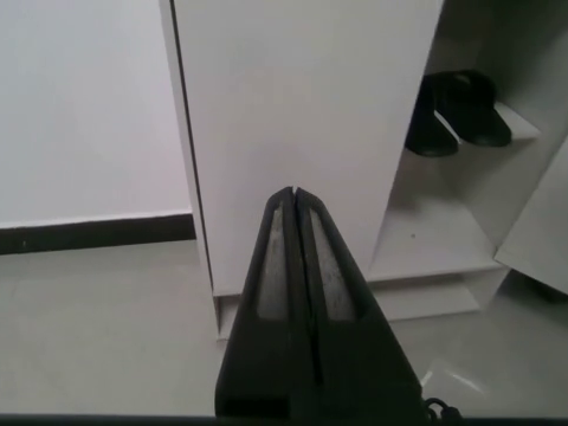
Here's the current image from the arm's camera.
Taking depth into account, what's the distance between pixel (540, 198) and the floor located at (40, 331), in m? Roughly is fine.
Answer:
0.86 m
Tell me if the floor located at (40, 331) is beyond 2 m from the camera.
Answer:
nope
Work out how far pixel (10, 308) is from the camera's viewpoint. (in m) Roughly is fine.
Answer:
0.72 m
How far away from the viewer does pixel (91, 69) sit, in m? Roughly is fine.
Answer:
0.60 m
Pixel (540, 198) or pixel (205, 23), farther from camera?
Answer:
pixel (540, 198)
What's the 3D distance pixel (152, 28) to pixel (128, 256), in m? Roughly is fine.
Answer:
0.47 m
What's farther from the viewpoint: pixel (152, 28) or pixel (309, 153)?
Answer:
pixel (152, 28)
